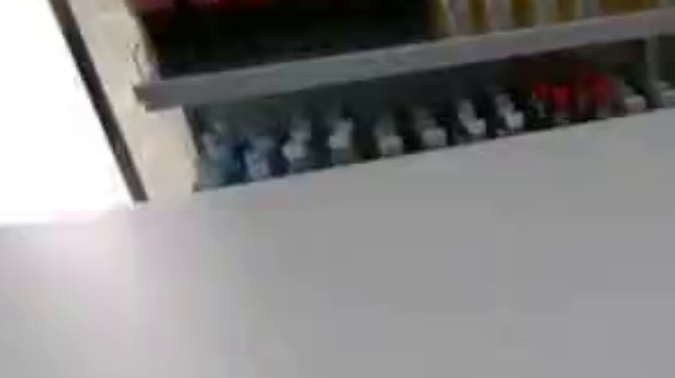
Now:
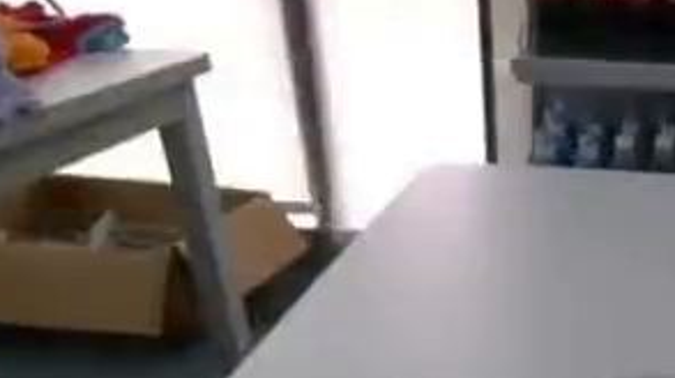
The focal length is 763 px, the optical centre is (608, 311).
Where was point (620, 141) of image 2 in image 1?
[289, 151]
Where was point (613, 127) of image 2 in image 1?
[283, 136]
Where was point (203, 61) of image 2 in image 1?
out of view
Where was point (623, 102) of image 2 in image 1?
[290, 107]
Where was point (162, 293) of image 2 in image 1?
out of view
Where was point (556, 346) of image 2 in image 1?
out of view
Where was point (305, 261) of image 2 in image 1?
out of view
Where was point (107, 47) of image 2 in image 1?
out of view
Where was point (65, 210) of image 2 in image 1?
out of view
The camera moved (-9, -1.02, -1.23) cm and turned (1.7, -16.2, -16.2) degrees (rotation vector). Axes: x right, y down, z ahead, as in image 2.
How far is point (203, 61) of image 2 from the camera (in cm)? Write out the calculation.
Same point in image 1: out of view, so can't triangulate
Estimated depth ≈ 95.1 cm
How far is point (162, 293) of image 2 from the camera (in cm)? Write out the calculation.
Same point in image 1: out of view, so can't triangulate
Estimated depth ≈ 164.5 cm
